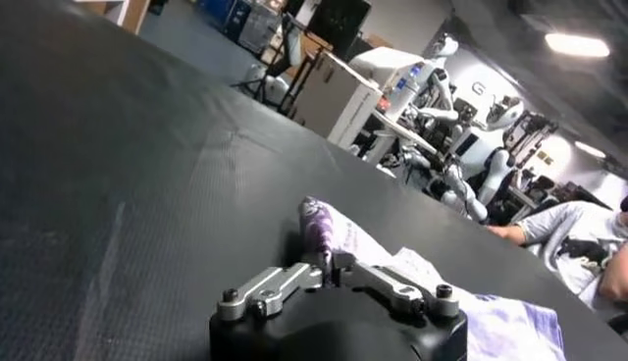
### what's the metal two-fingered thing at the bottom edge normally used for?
gripping and picking up objects

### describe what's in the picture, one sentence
A robot gripper is at a white and purple cloth on a black table, with a person at the right and white robots and boxes in the background of a workshop.

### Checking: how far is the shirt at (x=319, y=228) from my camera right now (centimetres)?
I'd say 27.2 cm.

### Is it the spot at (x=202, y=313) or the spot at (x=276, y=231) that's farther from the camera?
The spot at (x=276, y=231) sits farther back.

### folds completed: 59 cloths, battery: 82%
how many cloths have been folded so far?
59 cloths

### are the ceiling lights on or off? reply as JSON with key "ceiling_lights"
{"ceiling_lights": "on"}

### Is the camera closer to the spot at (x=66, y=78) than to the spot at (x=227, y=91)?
yes

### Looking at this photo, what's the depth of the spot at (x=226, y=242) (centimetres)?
Roughly 24.0 cm from the viewpoint.

